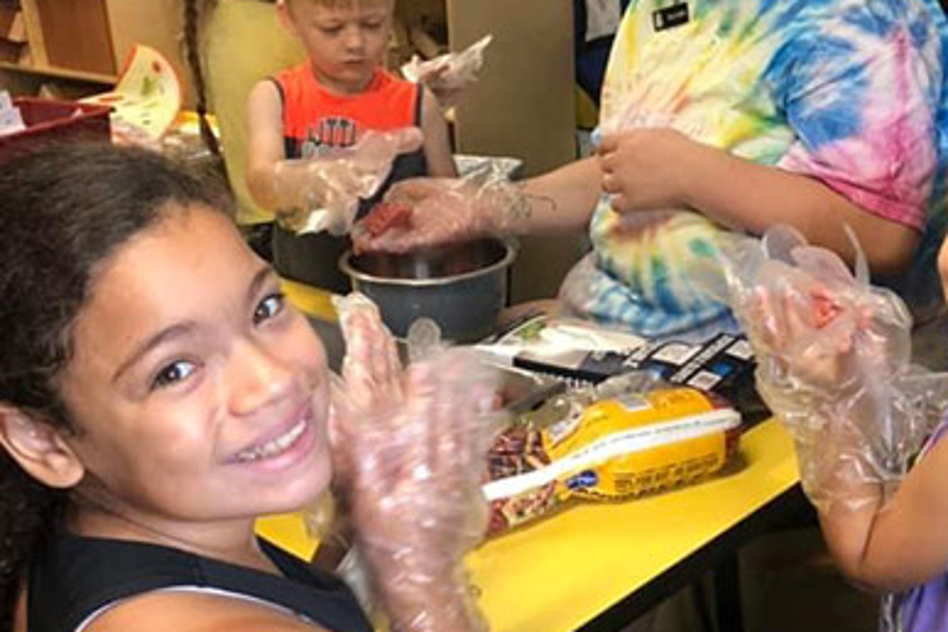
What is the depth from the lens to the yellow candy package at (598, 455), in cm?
127.0
